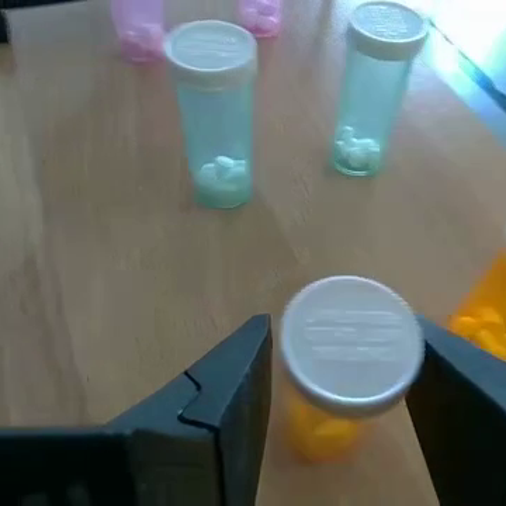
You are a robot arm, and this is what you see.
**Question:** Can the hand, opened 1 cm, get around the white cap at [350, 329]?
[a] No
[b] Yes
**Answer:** a

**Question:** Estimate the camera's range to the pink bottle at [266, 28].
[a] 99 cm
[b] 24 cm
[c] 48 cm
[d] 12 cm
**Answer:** b

